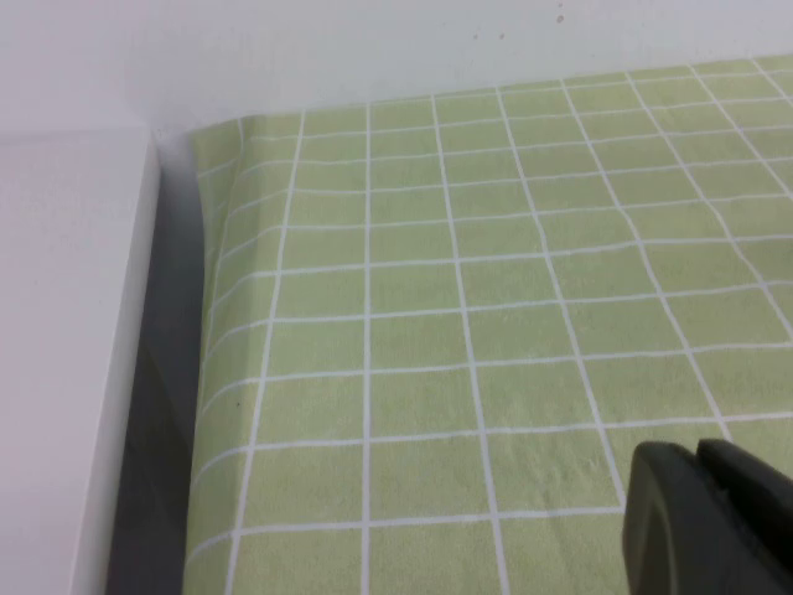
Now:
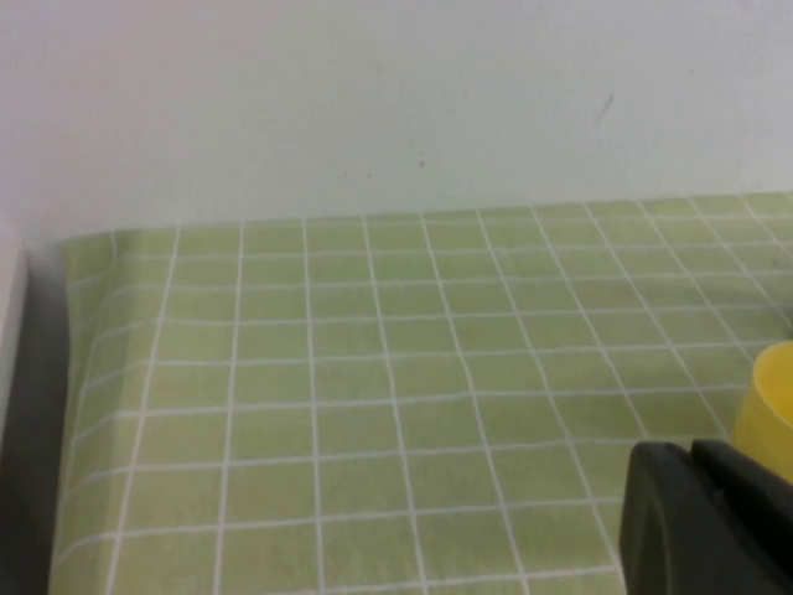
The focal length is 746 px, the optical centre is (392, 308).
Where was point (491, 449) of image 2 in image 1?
[666, 296]
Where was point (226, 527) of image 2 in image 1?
[372, 373]
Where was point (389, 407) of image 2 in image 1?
[541, 260]
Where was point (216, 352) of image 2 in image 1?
[349, 217]
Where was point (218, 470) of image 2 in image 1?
[360, 322]
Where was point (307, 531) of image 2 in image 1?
[460, 375]
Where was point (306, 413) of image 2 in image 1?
[449, 268]
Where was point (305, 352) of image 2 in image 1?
[443, 213]
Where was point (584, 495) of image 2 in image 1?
[786, 338]
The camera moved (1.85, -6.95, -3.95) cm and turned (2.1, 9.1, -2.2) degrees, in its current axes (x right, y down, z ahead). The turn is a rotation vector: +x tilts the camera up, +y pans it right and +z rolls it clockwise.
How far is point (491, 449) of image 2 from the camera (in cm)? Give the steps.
In image 1: (666, 296)
Lens distortion: small
Without the rotation = (666, 296) rotated by (-2.1, -9.1, 2.2) degrees = (538, 331)
Shift in y = 331 − 449 = -118 px
Pixels from centre = 331 − 308 = 23 px
Depth = (focal length × move down − pixels from centre × move ahead) / shift = (746 × (-6.95) − 23 × (-3.95)) / (-118) = (-5184.7 − (-90.85)) / (-118) = -5093.85 / (-118) = 43.2 cm
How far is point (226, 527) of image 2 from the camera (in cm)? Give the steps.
In image 1: (372, 373)
Lens distortion: small
Without the rotation = (372, 373) rotated by (-2.1, -9.1, 2.2) degrees = (249, 399)
Shift in y = 399 − 527 = -128 px
Pixels from centre = 399 − 308 = 91 px
Depth = (focal length × move down − pixels from centre × move ahead) / shift = (746 × (-6.95) − 91 × (-3.95)) / (-128) = (-5184.7 − (-359.45)) / (-128) = -4825.25 / (-128) = 37.7 cm
